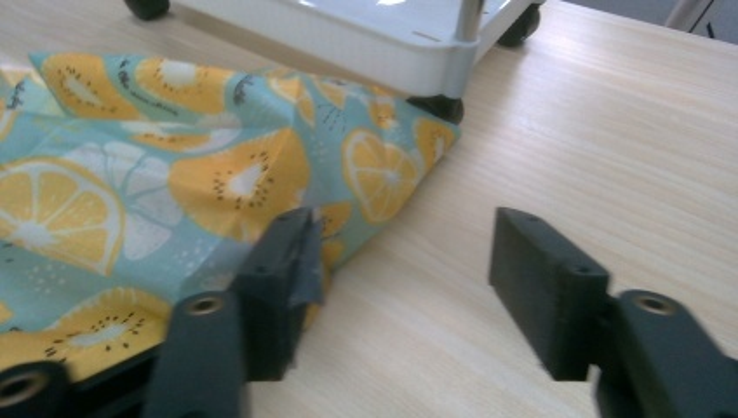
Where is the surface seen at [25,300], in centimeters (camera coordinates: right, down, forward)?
(-13.6, 3.6, 14.9)

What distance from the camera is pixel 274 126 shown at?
16.6 centimetres

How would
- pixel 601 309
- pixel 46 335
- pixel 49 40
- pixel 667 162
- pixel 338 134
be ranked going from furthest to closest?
pixel 49 40 → pixel 667 162 → pixel 338 134 → pixel 46 335 → pixel 601 309

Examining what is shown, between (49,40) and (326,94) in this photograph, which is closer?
(326,94)

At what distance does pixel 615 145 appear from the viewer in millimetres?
258

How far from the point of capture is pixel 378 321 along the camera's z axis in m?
0.190

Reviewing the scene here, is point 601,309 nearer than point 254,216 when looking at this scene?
Yes

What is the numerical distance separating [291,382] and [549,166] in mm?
203

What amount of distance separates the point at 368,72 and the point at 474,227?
0.120 meters

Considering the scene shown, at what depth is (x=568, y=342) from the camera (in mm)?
73

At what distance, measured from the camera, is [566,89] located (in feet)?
0.971

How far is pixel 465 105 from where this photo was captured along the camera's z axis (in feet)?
0.948

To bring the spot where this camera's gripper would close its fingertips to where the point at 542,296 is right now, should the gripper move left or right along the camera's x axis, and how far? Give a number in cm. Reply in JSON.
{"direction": "right", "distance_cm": 2.7}

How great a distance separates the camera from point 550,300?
0.075 metres

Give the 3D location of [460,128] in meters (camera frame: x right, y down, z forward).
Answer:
(0.067, -0.059, 0.274)

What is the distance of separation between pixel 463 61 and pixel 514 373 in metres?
0.166

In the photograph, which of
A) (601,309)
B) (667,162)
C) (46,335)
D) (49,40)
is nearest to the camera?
(601,309)

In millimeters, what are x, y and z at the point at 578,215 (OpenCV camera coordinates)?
(125, 4, 224)

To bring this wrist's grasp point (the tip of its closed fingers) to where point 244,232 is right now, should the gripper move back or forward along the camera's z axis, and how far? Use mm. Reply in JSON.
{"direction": "forward", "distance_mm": 38}

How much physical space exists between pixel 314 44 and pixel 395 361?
0.203m

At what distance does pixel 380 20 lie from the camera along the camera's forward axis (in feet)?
0.964

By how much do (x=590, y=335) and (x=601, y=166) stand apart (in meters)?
0.213

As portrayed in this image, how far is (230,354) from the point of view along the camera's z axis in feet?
0.178

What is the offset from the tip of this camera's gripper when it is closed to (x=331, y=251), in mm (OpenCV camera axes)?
(-27, 15, 79)

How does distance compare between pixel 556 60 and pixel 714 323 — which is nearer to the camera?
pixel 714 323

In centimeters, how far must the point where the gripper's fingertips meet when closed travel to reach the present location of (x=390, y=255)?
10.2

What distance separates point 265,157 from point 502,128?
0.601ft
